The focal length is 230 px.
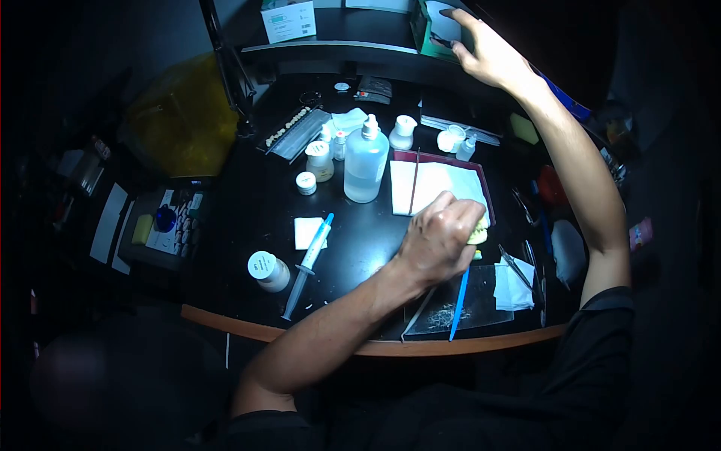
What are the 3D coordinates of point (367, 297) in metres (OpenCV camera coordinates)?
(0.007, 0.071, 0.249)

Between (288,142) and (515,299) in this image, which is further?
(288,142)

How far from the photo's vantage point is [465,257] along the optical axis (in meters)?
0.269

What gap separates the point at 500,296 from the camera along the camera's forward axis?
328 mm

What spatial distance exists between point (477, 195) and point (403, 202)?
15.7 cm

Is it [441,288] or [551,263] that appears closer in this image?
[441,288]

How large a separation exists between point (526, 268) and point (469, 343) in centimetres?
18.3

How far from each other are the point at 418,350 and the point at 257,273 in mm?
243

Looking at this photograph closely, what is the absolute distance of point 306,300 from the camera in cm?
31.5

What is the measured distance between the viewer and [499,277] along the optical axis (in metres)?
0.342

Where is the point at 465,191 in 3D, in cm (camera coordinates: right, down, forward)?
(19.7, -7.9, 40.0)

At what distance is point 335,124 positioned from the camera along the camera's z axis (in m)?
0.453

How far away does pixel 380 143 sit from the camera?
294mm

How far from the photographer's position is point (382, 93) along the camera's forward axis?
0.486m

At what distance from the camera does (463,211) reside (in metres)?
0.242

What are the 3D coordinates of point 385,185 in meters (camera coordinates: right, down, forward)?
(0.043, -0.082, 0.394)

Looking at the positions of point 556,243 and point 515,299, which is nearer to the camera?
point 515,299

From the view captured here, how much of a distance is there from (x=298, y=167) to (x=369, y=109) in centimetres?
22.4

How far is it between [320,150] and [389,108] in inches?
10.10

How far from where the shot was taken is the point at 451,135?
1.349ft

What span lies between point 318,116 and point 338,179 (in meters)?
0.159
